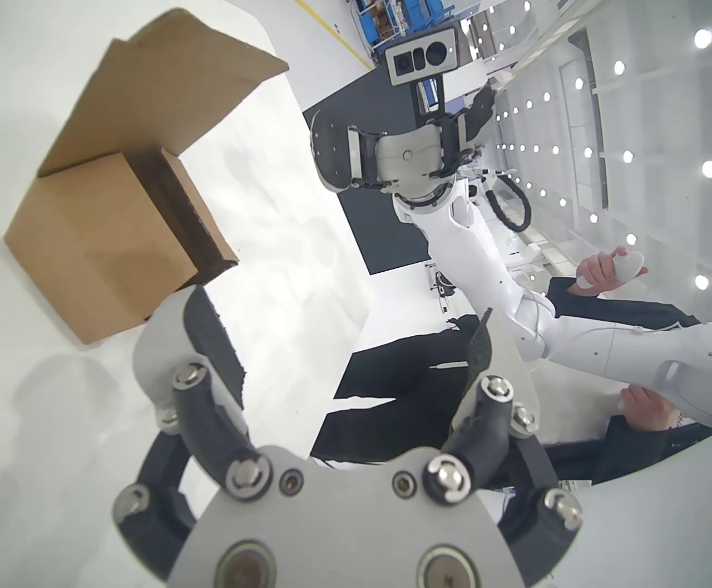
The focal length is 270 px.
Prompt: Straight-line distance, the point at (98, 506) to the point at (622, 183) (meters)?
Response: Best guess: 7.047m.

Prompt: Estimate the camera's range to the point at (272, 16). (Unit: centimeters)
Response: Roughly 190.5cm from the viewpoint.

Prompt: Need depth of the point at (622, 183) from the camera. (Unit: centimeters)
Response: About 442.2cm from the camera.

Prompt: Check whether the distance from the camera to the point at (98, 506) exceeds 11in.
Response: no

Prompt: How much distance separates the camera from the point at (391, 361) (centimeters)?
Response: About 82.0cm.

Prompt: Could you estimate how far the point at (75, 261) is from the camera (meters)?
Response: 0.128m from the camera.

